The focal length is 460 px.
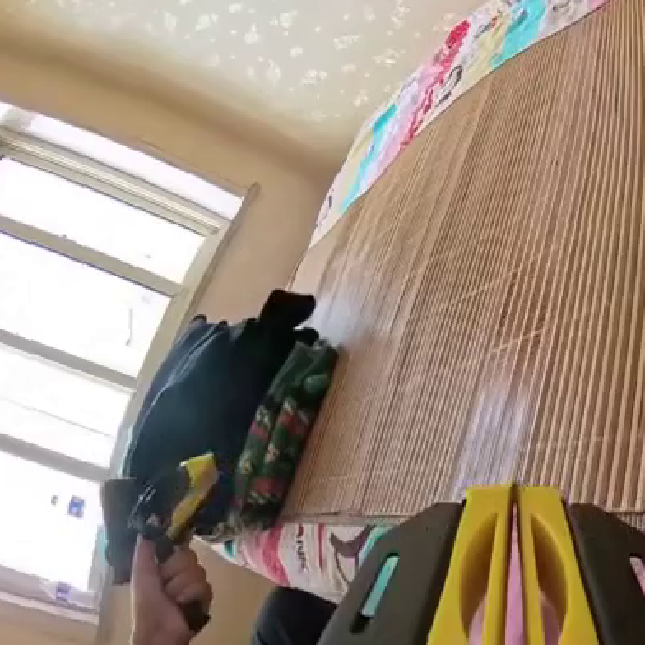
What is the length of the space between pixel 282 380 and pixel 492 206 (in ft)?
1.584

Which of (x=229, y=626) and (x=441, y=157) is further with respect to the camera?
(x=229, y=626)

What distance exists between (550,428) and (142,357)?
7.886 feet

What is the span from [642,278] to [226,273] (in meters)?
2.355

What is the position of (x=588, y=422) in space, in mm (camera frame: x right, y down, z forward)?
(183, 61, 281)

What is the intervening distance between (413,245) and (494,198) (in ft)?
0.681

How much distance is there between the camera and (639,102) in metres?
0.445

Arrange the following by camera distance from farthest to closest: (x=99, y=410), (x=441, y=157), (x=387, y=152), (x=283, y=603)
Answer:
(x=99, y=410), (x=387, y=152), (x=441, y=157), (x=283, y=603)

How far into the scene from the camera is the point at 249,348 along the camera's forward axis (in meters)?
0.916

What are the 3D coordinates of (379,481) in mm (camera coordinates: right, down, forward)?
(63, 186, 530)

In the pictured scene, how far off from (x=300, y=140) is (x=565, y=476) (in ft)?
8.781

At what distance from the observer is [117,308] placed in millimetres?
2511

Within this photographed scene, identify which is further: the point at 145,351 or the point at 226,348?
the point at 145,351

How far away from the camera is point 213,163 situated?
2.699 m

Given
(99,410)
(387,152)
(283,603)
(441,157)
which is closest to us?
(283,603)

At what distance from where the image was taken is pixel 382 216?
1.146 metres

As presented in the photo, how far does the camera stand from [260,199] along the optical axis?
2705 millimetres

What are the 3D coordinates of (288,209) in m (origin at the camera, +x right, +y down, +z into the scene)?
(-0.209, -0.629, 2.723)

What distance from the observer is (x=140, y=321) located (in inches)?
99.32

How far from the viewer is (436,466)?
1.416 ft

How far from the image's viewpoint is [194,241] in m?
2.821

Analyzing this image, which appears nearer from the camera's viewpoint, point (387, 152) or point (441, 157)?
point (441, 157)

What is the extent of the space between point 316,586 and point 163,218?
2553 millimetres
